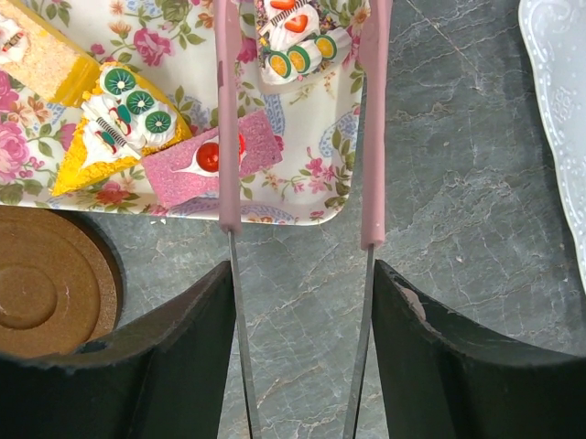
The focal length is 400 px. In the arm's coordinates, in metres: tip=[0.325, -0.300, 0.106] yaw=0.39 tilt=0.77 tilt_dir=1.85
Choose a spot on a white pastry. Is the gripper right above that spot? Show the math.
White pastry: at (297, 37)
Where the gripper would land: (287, 233)
Gap right in the image ≈ 0.003 m
Gap up in the image ≈ 0.100 m
Image right, in the arm's axes = (cos(yaw), sin(yaw)) = (cos(0.39), sin(0.39)) = (0.925, 0.380)
Image up, in the arm's axes = (-sin(yaw), cos(yaw)) = (-0.380, 0.925)
Move = gap right × image right + gap up × image up = 0.003 × (0.925, 0.380) + 0.100 × (-0.380, 0.925) = (-0.035, 0.094) m
Goal = tip + move = (0.325, -0.300) + (-0.035, 0.094) = (0.290, -0.206) m
Length of the move = √((-0.035)² + 0.094²) = 0.100 m
Lined up (within 0.02 m)? 0.100 ≥ 0.02, so no
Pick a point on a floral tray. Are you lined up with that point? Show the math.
Floral tray: at (297, 197)
Where the gripper would land: (287, 233)
Gap right in the image ≈ 0.006 m
Gap up in the image ≈ 0.022 m
Image right, in the arm's axes = (cos(yaw), sin(yaw)) = (cos(0.39), sin(0.39)) = (0.925, 0.380)
Image up, in the arm's axes = (-sin(yaw), cos(yaw)) = (-0.380, 0.925)
Move = gap right × image right + gap up × image up = 0.006 × (0.925, 0.380) + 0.022 × (-0.380, 0.925) = (-0.003, 0.023) m
Goal = tip + move = (0.325, -0.300) + (-0.003, 0.023) = (0.322, -0.277) m
Length of the move = √((-0.003)² + 0.023²) = 0.023 m
Lined up (within 0.02 m)? 0.023 ≥ 0.02, so no
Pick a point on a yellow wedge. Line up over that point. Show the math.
Yellow wedge: at (120, 119)
Where the gripper would land: (287, 233)
Gap right in the image ≈ -0.078 m
Gap up in the image ≈ 0.061 m
Image right, in the arm's axes = (cos(yaw), sin(yaw)) = (cos(0.39), sin(0.39)) = (0.925, 0.380)
Image up, in the arm's axes = (-sin(yaw), cos(yaw)) = (-0.380, 0.925)
Move = gap right × image right + gap up × image up = -0.078 × (0.925, 0.380) + 0.061 × (-0.380, 0.925) = (-0.095, 0.027) m
Goal = tip + move = (0.325, -0.300) + (-0.095, 0.027) = (0.230, -0.273) m
Length of the move = √((-0.095)² + 0.027²) = 0.099 m
Lined up before moving (within 0.02 m)? 0.099 ≥ 0.02, so no
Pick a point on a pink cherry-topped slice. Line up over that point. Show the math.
Pink cherry-topped slice: at (188, 169)
Where the gripper would land: (287, 233)
Gap right in the image ≈ -0.050 m
Gap up in the image ≈ 0.039 m
Image right, in the arm's axes = (cos(yaw), sin(yaw)) = (cos(0.39), sin(0.39)) = (0.925, 0.380)
Image up, in the arm's axes = (-sin(yaw), cos(yaw)) = (-0.380, 0.925)
Move = gap right × image right + gap up × image up = -0.050 × (0.925, 0.380) + 0.039 × (-0.380, 0.925) = (-0.061, 0.017) m
Goal = tip + move = (0.325, -0.300) + (-0.061, 0.017) = (0.264, -0.283) m
Length of the move = √((-0.061)² + 0.017²) = 0.063 m
Lined up before moving (within 0.02 m)? 0.063 ≥ 0.02, so no
